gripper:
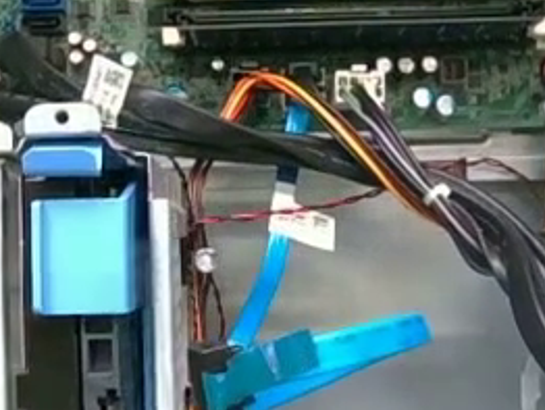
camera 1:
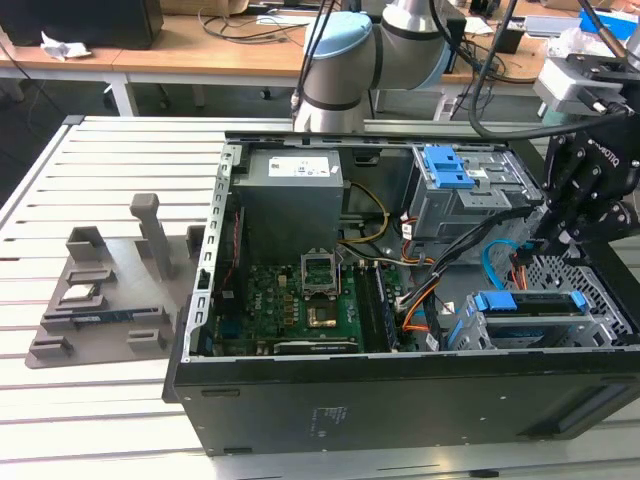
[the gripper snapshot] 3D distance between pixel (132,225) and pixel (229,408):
8.1 cm
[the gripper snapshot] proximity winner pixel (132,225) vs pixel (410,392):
pixel (132,225)
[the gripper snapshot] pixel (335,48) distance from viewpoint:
32.0 cm
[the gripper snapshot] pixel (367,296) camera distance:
34.6 cm
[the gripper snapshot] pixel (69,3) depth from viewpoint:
32.9 cm
